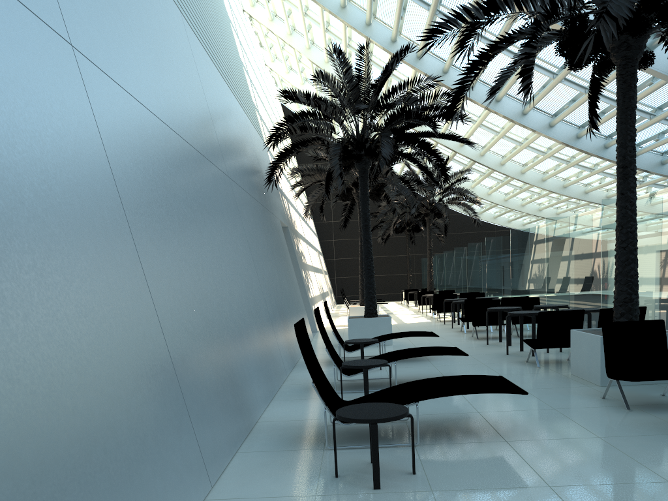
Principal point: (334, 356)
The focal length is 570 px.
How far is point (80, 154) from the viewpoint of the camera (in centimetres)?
356

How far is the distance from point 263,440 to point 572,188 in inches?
913

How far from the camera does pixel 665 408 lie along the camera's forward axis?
5.96 meters

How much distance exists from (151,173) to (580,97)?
1491 cm

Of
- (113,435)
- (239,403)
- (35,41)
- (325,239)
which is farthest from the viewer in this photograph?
(325,239)

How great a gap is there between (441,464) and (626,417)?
2344 mm

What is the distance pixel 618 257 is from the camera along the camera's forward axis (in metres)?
7.54

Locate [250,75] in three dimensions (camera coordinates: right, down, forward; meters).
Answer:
(-2.71, -9.13, 18.52)

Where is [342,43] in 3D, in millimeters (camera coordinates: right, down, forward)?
(323, -11486, 20874)

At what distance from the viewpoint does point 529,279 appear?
608 inches

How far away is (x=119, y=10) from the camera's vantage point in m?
5.33

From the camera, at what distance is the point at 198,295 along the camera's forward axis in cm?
537

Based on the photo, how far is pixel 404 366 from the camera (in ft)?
32.0

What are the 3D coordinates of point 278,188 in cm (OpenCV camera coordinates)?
(-169, -514, 1746)

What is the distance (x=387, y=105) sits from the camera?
11772 millimetres

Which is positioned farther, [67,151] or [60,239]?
[67,151]

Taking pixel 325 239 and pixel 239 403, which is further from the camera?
pixel 325 239

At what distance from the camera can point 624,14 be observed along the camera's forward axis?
18.4ft

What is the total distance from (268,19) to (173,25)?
1886cm

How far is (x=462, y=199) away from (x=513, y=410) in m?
20.4

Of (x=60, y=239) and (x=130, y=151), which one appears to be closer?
(x=60, y=239)

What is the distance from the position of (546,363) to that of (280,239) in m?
7.30

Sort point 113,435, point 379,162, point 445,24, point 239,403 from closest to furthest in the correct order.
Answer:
point 113,435
point 239,403
point 445,24
point 379,162
